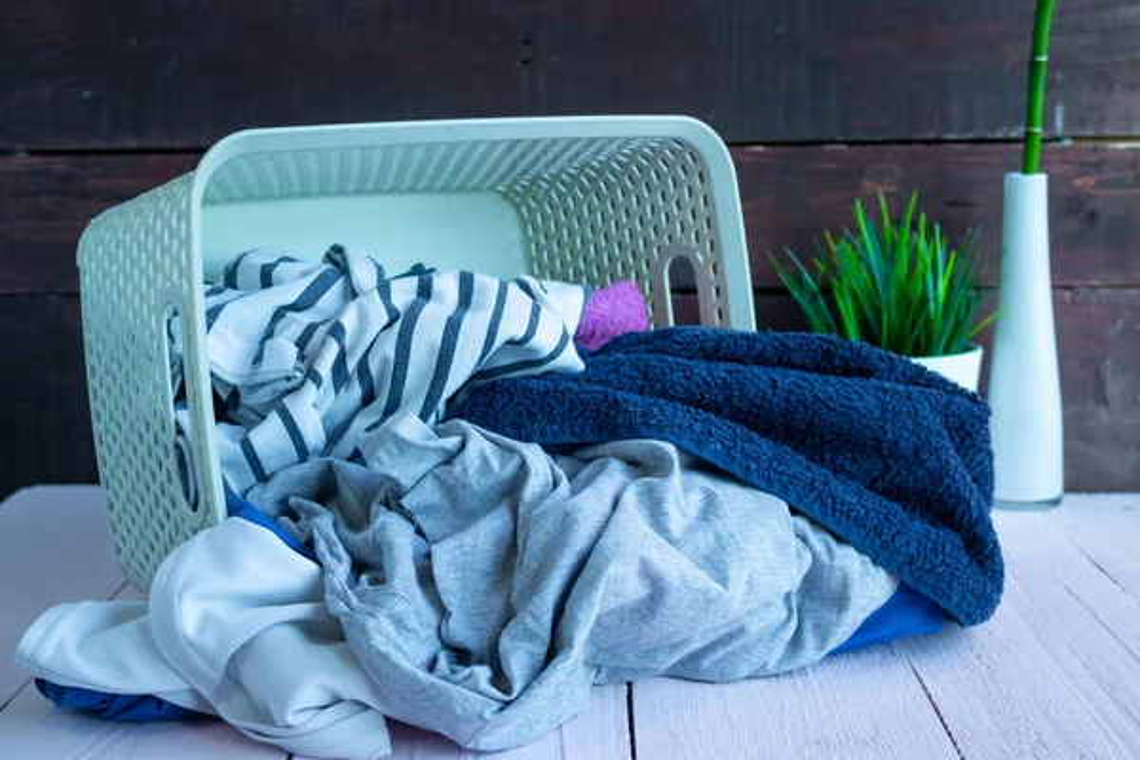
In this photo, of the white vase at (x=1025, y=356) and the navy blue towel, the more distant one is the white vase.
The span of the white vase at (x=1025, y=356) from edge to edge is 4.1 centimeters.
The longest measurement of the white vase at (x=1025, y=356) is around 21.4 centimeters.
